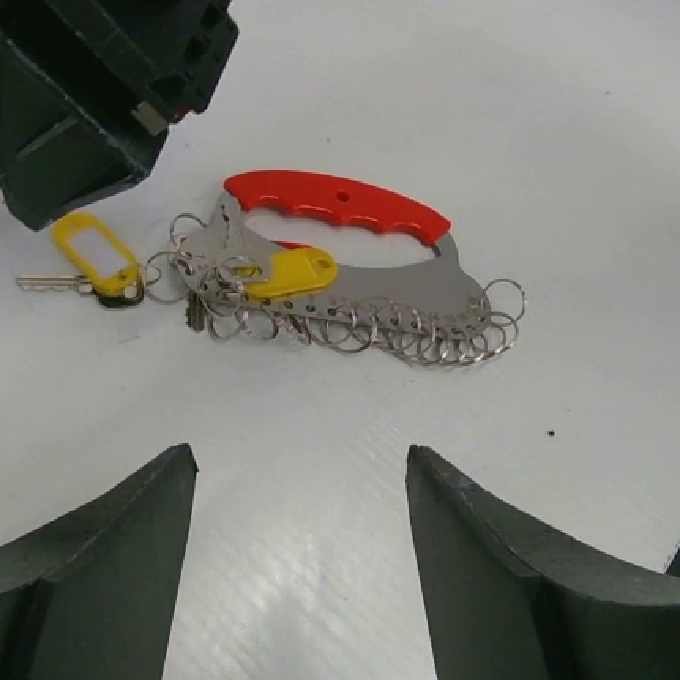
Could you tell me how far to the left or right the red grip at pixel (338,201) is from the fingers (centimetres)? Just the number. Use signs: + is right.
1.9
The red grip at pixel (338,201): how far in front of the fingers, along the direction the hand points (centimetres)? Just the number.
18.9
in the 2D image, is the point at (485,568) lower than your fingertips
yes
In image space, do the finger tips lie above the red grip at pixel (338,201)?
no
